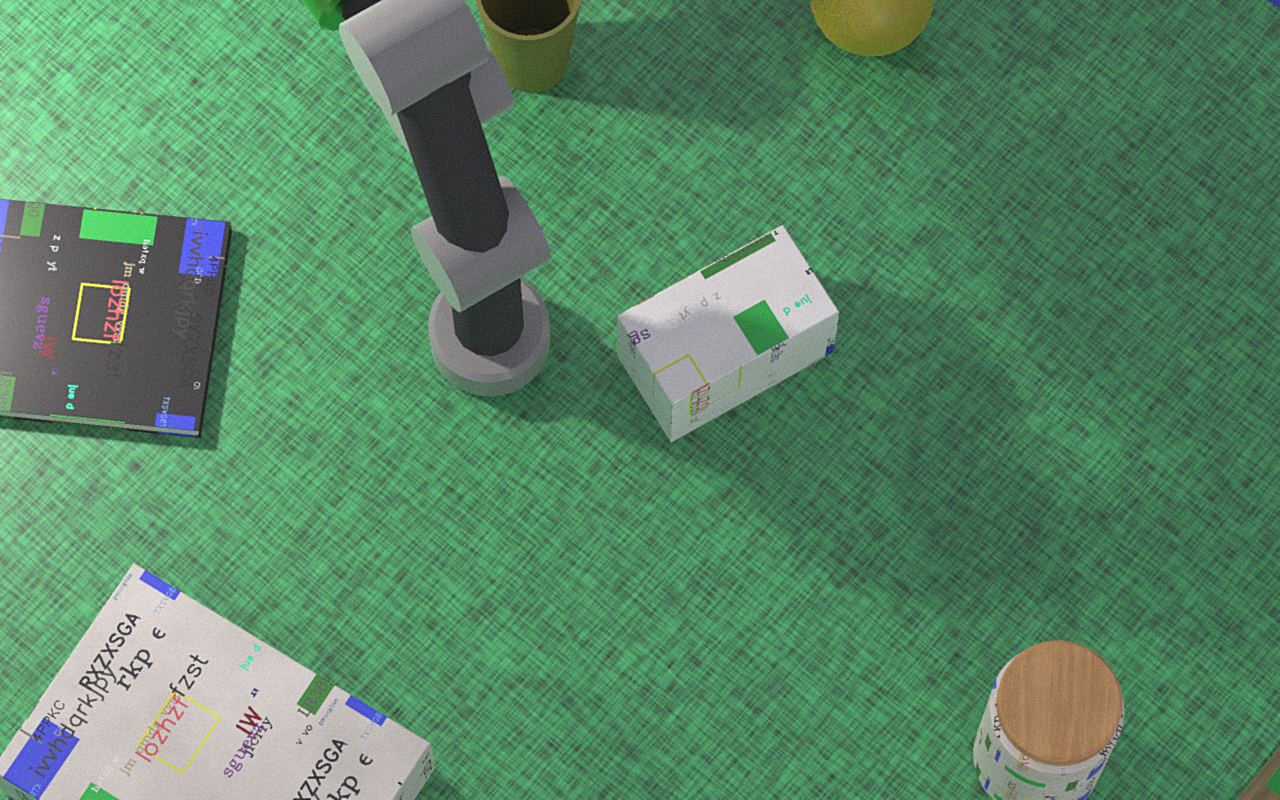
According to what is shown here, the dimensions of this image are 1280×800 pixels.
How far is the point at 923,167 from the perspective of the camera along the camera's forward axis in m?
2.53

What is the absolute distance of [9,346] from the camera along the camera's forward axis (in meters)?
2.47

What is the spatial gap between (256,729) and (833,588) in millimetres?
374

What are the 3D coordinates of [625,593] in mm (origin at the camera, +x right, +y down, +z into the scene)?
(-9, 121, 2434)

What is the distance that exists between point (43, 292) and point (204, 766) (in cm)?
34.7

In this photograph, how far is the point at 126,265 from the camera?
249.0cm

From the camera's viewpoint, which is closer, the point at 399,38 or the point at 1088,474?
the point at 399,38

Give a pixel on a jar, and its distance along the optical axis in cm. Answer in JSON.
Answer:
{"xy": [1049, 724], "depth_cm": 226.3}

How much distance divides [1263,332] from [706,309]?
1.204 feet

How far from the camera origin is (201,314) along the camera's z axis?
2479 millimetres

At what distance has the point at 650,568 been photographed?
244.0 cm

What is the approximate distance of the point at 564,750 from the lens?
7.878 ft

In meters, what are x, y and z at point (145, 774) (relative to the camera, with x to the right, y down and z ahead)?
(-0.297, 0.225, 2.332)

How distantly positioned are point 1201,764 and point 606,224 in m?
0.51

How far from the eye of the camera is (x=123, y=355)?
2.47 m

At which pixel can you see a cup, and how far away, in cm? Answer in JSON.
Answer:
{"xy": [530, 39], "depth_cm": 244.4}

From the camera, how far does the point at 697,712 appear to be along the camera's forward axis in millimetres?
2409

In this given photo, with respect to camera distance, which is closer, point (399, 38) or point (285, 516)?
point (399, 38)
